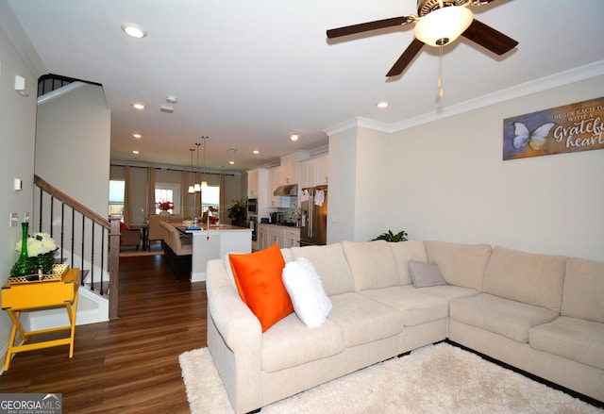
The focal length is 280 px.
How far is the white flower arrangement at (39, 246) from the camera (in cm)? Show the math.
Edge pixels: (16, 251), (54, 239)
True size ≈ 33.9 cm
Size in pixels = √((54 - 16)² + (251 - 239)²) = 40 px
Distance from the camera = focal length · true size / size in pixels = 280 · 33.9 / 40 = 237.3 cm
